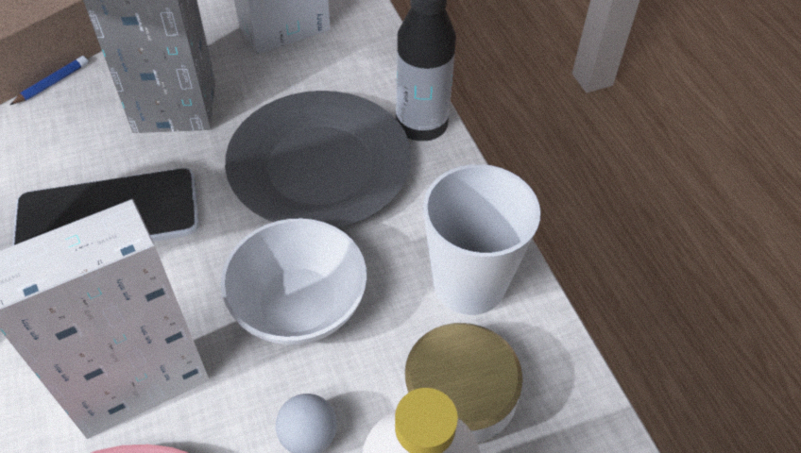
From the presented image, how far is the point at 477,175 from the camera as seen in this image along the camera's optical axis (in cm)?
59.6

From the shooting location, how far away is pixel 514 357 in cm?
57.1

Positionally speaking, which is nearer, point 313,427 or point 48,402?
point 313,427

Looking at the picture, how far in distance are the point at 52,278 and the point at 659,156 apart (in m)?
1.707

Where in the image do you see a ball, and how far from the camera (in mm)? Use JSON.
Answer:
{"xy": [306, 424], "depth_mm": 531}

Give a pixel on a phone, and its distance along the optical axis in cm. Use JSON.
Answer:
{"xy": [149, 192], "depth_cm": 69.1}

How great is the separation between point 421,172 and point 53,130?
0.351 m

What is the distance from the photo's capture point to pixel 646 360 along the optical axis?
1.586 m

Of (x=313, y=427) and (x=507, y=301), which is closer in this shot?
(x=313, y=427)

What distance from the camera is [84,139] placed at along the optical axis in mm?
738

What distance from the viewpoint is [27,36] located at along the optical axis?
74.0 centimetres

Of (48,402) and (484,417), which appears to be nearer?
(484,417)

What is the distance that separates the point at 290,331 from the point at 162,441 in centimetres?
12.2

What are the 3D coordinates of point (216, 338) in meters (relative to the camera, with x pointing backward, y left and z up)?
(-0.615, 0.143, -0.087)

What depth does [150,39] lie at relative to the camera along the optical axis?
0.656 meters

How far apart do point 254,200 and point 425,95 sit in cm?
17.6

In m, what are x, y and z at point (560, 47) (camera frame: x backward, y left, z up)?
(-2.150, -0.437, 0.489)

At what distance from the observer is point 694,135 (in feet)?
6.432

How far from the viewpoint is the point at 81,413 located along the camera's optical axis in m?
0.537
